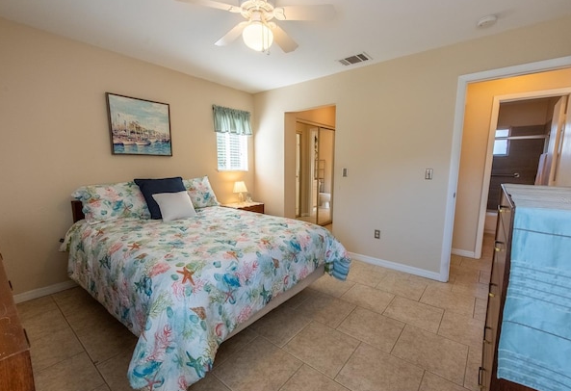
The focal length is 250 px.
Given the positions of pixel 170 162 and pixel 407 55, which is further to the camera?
pixel 170 162

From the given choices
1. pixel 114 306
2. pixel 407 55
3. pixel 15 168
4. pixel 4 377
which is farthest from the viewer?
pixel 407 55

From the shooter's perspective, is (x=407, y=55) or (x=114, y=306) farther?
(x=407, y=55)

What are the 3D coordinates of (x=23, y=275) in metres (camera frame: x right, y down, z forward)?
(-2.49, 0.77, 2.33)

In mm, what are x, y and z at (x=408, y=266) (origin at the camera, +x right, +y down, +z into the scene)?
(1493, 858, 2938)

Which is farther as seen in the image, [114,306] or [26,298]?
[26,298]

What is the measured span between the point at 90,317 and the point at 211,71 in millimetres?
3025

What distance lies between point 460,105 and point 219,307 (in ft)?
9.53

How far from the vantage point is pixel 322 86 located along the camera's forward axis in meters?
3.46

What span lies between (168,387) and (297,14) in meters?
2.35

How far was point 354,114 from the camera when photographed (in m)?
3.19

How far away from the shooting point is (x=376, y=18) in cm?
208

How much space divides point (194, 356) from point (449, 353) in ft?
5.50

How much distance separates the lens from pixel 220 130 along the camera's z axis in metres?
3.82

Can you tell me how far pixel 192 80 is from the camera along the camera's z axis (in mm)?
3472

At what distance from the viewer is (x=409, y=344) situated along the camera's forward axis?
176 cm

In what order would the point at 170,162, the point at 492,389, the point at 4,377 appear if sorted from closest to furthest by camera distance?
1. the point at 4,377
2. the point at 492,389
3. the point at 170,162

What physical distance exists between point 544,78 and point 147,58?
182 inches

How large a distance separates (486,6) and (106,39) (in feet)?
11.1

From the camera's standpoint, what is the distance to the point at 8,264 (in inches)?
89.1

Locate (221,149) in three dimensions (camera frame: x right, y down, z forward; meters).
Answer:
(-1.02, -0.73, 3.98)

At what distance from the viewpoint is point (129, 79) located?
289cm

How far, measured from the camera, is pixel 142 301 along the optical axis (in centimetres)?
137
